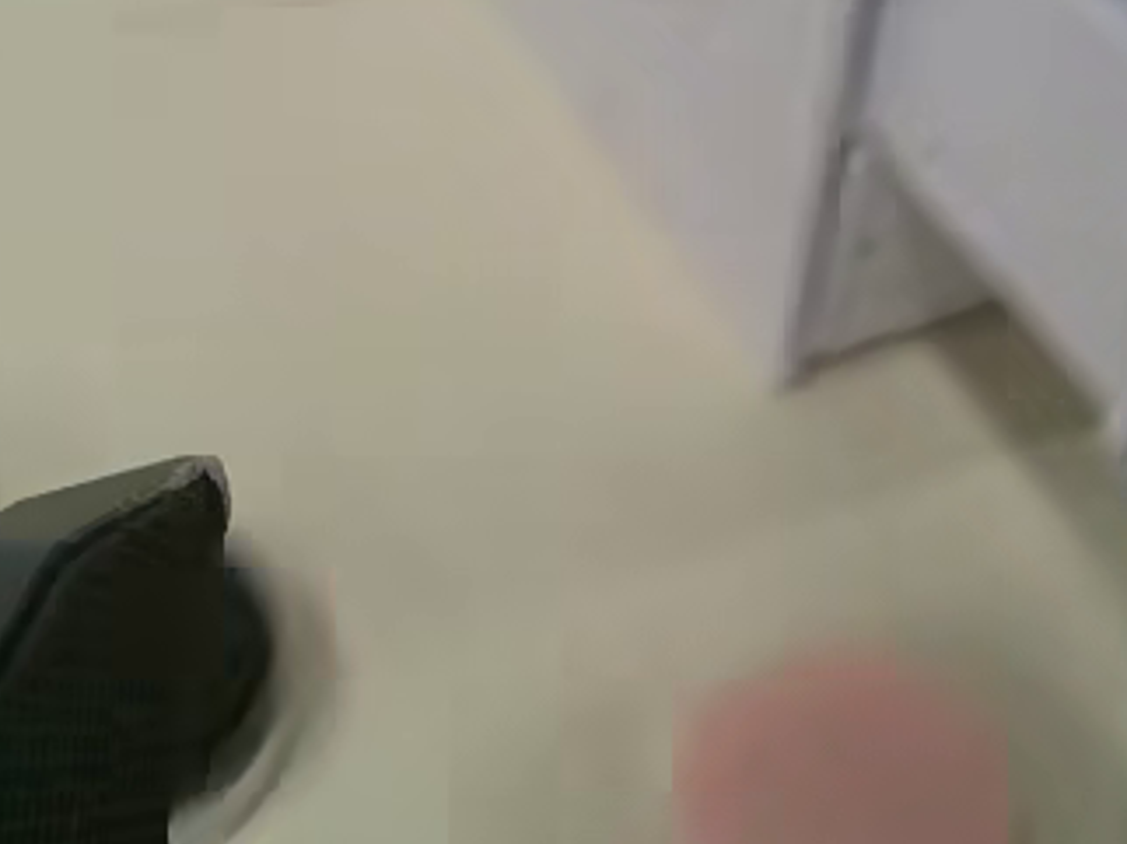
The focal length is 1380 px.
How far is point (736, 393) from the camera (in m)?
0.292
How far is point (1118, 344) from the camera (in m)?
0.185
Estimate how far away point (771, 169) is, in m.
0.256
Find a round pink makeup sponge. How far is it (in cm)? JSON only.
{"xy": [845, 793], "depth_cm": 22.6}
